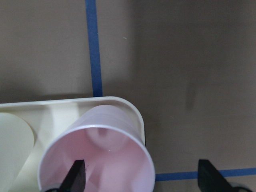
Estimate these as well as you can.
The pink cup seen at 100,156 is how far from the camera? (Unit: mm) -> 194 mm
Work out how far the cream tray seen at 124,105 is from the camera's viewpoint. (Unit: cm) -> 19.3 cm
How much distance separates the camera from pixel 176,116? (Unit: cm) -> 20.5 cm
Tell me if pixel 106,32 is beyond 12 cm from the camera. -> yes
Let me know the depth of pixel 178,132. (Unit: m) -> 0.209 m
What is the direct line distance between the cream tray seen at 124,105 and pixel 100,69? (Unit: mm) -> 44 mm
